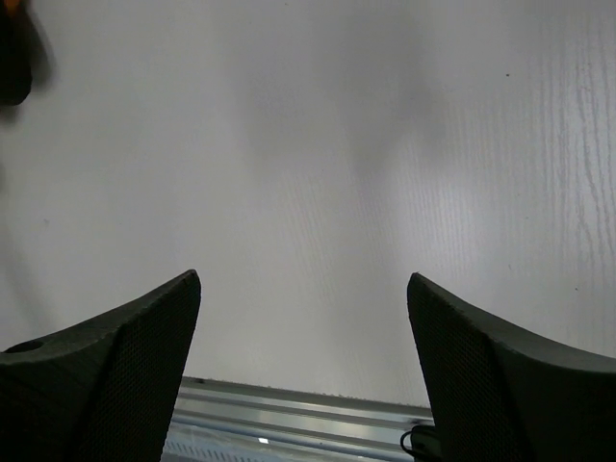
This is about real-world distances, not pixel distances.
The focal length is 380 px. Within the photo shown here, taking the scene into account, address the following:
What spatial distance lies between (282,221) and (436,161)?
5.36 inches

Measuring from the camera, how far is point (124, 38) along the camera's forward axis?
1.051ft

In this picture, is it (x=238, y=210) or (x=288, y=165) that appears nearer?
(x=288, y=165)

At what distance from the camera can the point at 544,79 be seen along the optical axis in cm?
22.1

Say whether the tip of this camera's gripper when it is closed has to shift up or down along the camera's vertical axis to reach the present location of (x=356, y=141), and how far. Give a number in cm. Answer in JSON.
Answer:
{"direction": "up", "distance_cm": 8.4}

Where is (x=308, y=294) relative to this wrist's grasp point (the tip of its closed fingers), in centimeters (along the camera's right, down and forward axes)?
(0.2, 4.0, 19.6)

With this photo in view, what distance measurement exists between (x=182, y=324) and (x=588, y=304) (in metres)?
0.270

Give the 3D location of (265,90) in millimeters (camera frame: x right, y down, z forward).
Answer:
(-34, -107, 289)

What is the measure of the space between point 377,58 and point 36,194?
42.9cm

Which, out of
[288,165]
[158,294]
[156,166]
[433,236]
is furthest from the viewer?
[156,166]

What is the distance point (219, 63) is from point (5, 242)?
17.18 inches

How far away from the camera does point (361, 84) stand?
0.856 ft

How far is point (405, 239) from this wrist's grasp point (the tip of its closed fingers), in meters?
0.161

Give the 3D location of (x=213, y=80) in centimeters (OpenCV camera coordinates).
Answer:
(-7.8, -12.1, 30.3)

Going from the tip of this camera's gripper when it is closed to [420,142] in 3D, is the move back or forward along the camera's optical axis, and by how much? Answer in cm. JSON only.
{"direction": "forward", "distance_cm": 11.1}

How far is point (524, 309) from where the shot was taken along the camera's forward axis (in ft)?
0.904

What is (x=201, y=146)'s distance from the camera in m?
0.330

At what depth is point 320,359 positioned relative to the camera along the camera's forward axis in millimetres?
371

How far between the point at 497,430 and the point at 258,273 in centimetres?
29.6

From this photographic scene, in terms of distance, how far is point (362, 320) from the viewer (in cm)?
33.5

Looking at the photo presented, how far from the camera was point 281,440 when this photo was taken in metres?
0.440

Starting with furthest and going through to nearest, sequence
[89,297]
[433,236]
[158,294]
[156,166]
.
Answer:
[89,297], [156,166], [433,236], [158,294]

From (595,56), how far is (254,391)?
418mm

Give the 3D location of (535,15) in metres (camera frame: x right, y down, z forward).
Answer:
(0.129, -0.122, 0.212)

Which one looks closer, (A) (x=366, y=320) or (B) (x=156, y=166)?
(A) (x=366, y=320)

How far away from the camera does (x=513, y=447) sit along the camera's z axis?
7.4 centimetres

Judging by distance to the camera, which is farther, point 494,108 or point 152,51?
point 152,51
